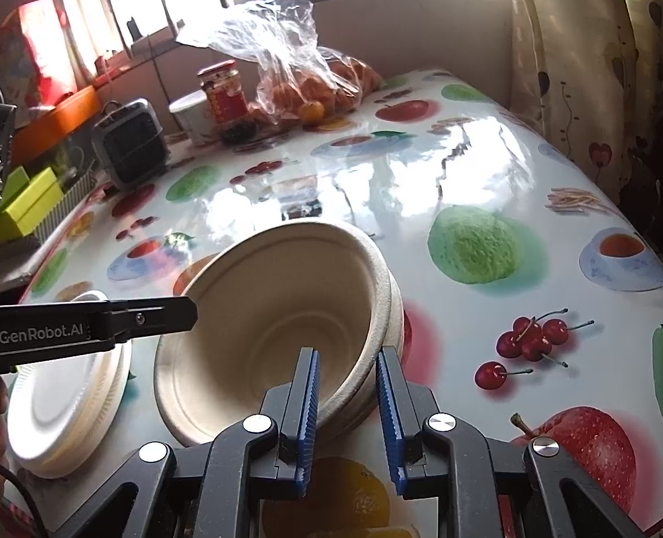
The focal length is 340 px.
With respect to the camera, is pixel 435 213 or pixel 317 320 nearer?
pixel 317 320

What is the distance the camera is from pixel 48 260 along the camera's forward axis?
0.418 metres

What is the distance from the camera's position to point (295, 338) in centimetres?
19.0

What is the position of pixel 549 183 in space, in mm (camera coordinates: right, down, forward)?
(205, -81, 269)

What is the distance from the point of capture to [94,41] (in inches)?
24.52

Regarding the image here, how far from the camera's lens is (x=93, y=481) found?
0.536 ft

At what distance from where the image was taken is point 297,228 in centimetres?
18.7

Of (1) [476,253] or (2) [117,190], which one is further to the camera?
(2) [117,190]

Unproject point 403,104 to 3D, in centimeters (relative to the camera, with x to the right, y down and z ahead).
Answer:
(11.2, -26.0, 48.8)

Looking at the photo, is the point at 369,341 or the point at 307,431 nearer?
the point at 307,431

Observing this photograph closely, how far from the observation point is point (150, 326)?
0.143 metres

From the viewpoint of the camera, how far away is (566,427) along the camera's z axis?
13.5 cm

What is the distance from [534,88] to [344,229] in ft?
2.279

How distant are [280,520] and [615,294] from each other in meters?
0.248

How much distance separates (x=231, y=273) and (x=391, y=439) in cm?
14.3

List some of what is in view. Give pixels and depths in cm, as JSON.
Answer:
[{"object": "curtain", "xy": [566, 58], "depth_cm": 36.7}]

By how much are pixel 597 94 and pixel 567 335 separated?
45.3 centimetres

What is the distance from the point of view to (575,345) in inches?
6.45
